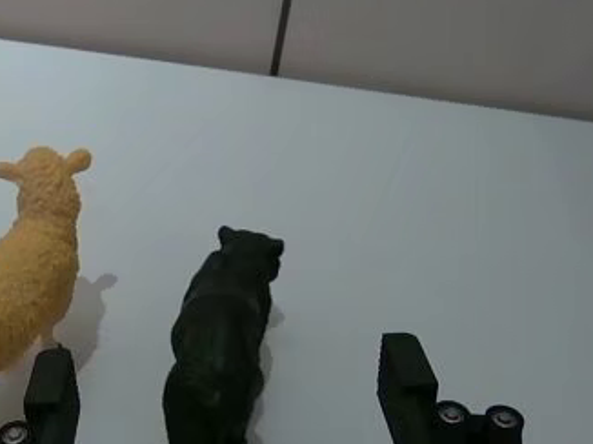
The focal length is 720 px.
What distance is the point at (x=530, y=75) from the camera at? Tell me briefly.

Roughly 40.2 centimetres from the viewpoint.

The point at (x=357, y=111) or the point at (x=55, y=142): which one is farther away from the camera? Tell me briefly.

That's the point at (x=357, y=111).

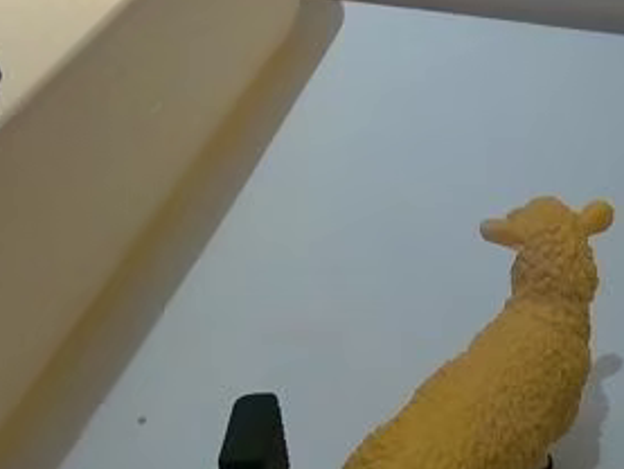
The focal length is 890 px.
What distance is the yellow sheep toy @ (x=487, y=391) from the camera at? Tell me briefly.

Roughly 17.1 centimetres from the viewpoint.

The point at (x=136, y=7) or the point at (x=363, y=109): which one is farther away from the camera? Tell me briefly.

That's the point at (x=363, y=109).

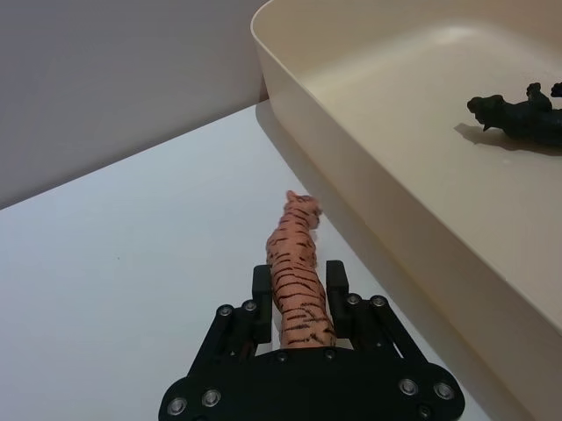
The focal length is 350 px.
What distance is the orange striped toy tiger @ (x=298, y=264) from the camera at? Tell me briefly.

Roughly 16.5 centimetres from the viewpoint.

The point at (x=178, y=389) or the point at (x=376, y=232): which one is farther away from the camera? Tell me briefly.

That's the point at (x=376, y=232).

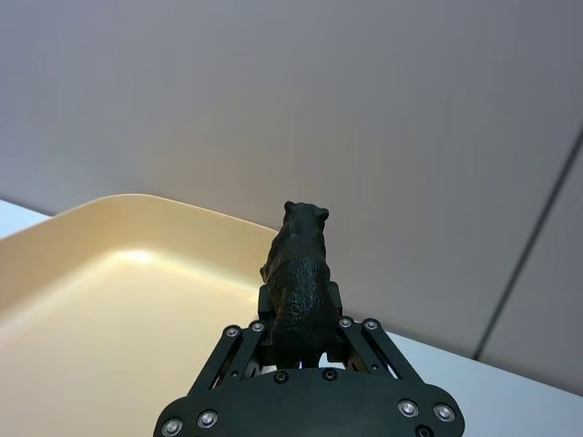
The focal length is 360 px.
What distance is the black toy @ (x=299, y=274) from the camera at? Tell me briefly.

Roughly 14.6 centimetres from the viewpoint.

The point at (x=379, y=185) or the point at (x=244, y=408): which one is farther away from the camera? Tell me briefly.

That's the point at (x=379, y=185).

